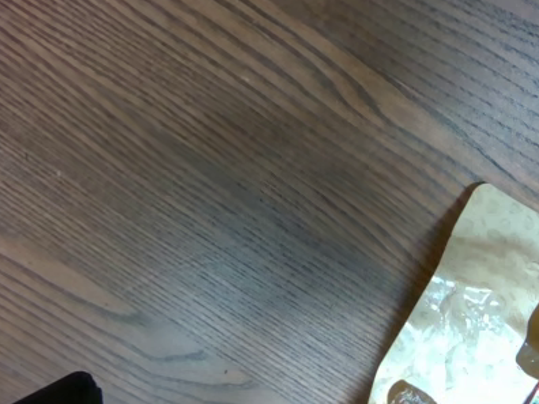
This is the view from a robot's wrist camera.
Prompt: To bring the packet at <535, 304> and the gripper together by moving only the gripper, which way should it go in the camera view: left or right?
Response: Right

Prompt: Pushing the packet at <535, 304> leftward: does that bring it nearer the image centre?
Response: Yes

